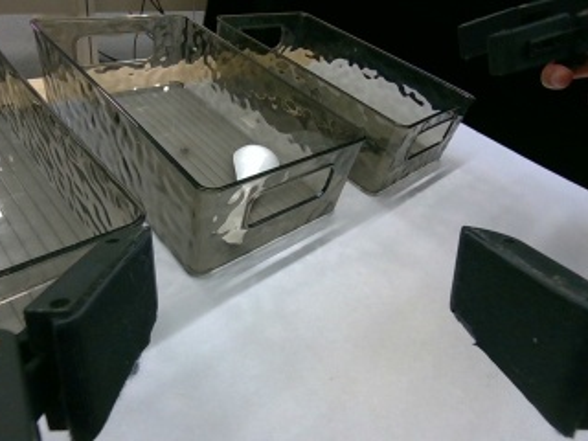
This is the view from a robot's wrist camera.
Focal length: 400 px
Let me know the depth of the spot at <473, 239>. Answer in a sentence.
In this image, the depth of the spot at <473, 239> is roughly 9.0 cm.

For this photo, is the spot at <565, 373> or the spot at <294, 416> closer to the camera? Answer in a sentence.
Comparing the spot at <565, 373> and the spot at <294, 416>, the smaller distance from the camera belongs to the spot at <565, 373>.

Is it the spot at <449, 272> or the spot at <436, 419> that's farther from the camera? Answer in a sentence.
Of the pair the spot at <449, 272> and the spot at <436, 419>, the one farther out is the spot at <449, 272>.

